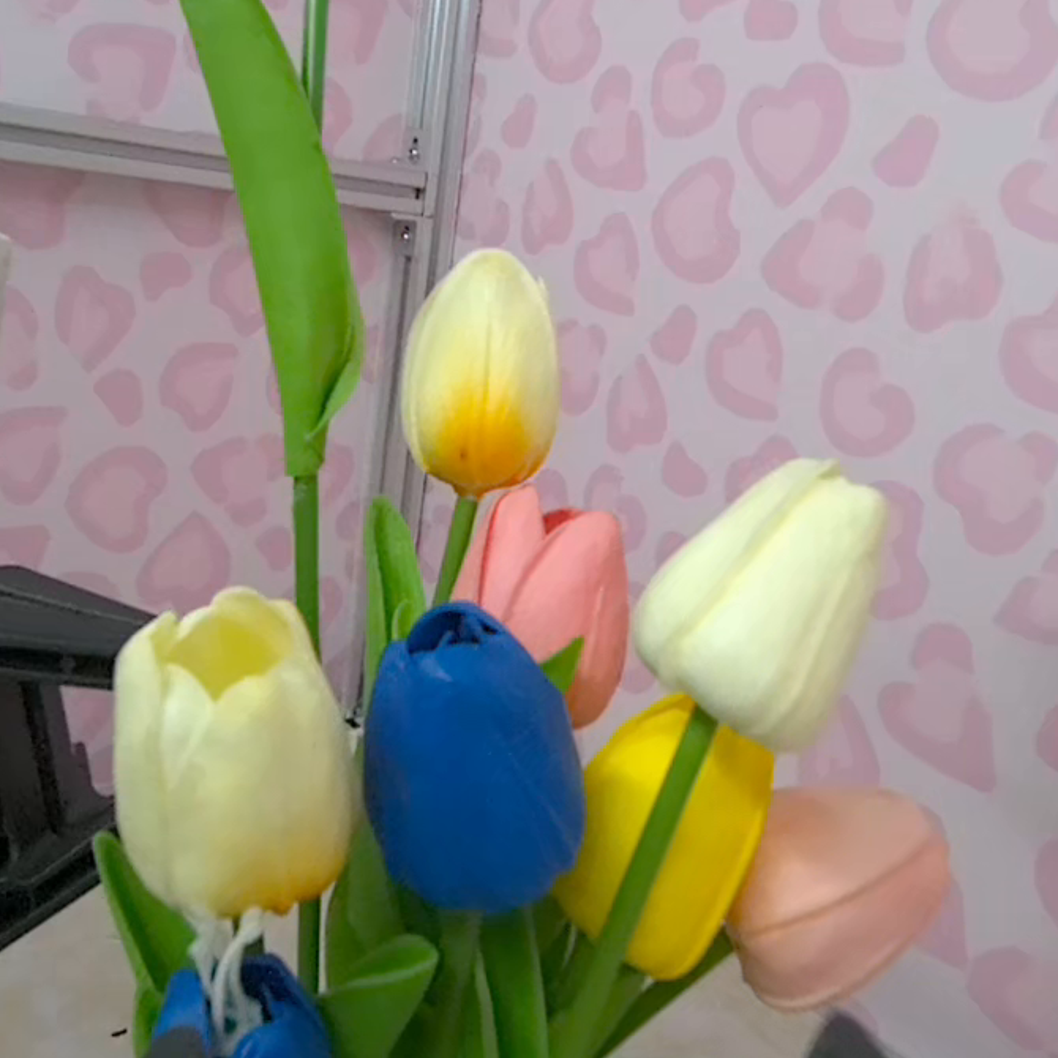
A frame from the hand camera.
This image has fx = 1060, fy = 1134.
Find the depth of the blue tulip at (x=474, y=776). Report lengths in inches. about 6.0 in
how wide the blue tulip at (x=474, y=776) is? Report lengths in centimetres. about 3.1 cm
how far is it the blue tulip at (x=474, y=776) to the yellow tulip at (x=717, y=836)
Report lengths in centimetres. about 4.9 cm
